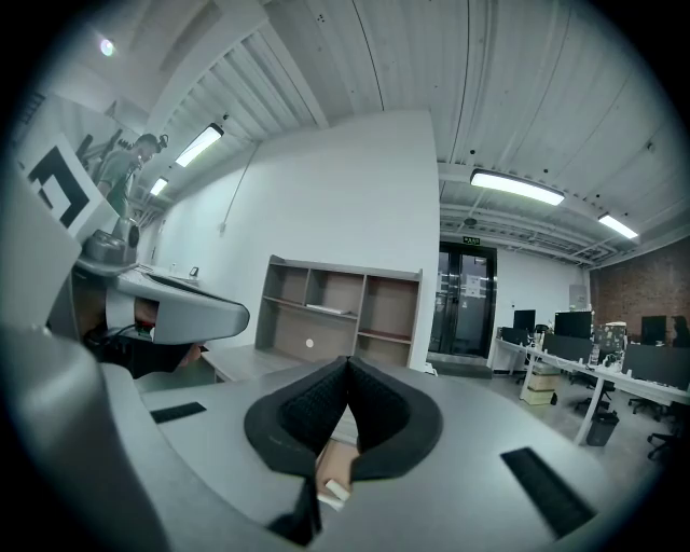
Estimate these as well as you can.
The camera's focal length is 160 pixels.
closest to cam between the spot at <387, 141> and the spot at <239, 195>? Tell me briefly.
The spot at <387, 141>, I think.
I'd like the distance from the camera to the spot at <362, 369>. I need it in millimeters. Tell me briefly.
Roughly 93 mm from the viewpoint.
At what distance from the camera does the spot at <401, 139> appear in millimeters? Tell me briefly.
Around 1006 mm.
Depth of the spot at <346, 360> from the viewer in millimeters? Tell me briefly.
Roughly 103 mm from the viewpoint.
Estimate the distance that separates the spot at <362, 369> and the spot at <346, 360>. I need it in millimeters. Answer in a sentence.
It's about 14 mm.
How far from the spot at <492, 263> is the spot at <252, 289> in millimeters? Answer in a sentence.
It comes to 4447 mm.
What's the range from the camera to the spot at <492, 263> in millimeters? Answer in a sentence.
I'd say 3019 mm.
